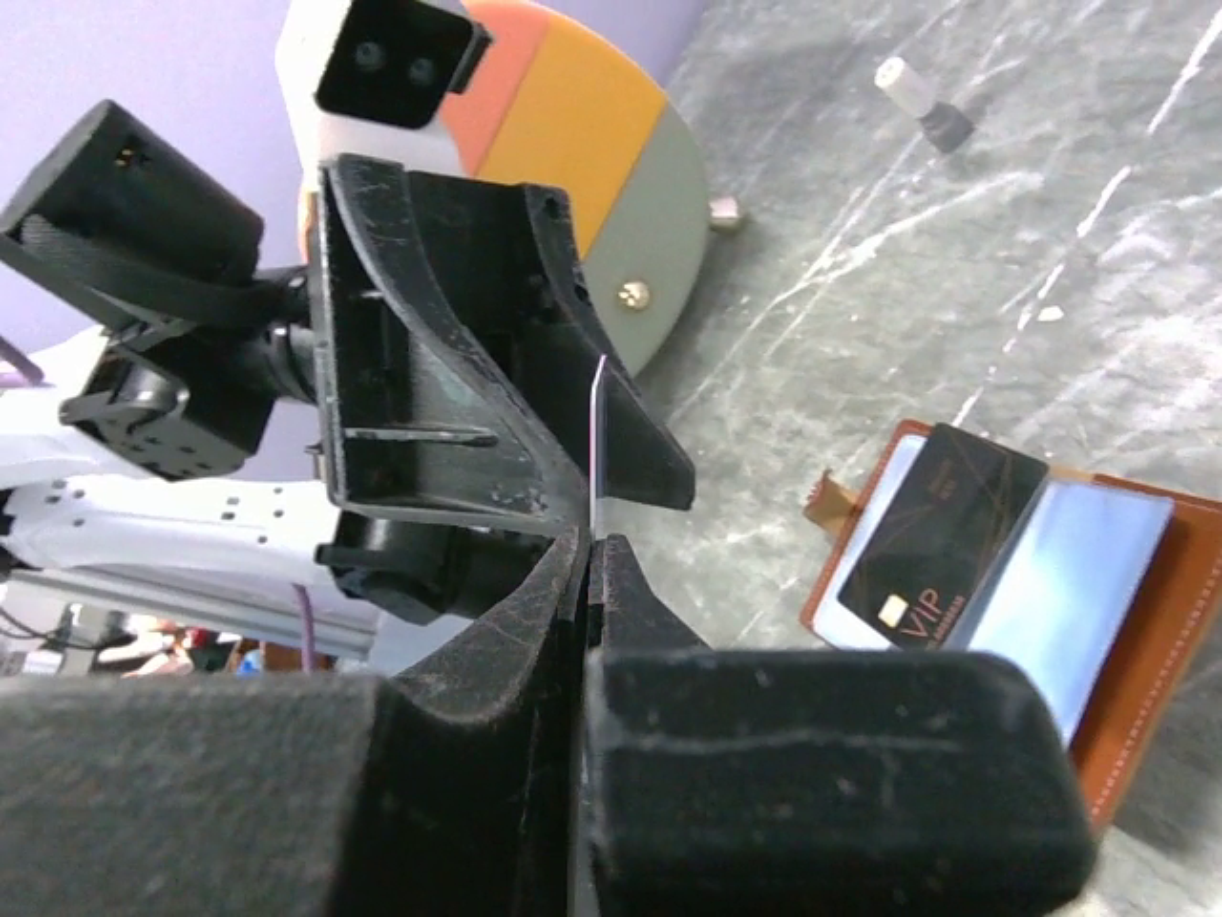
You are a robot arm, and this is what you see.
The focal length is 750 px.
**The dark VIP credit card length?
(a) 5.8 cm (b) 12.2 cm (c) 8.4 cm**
(c)

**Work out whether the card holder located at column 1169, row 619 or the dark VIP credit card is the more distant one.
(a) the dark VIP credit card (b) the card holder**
(a)

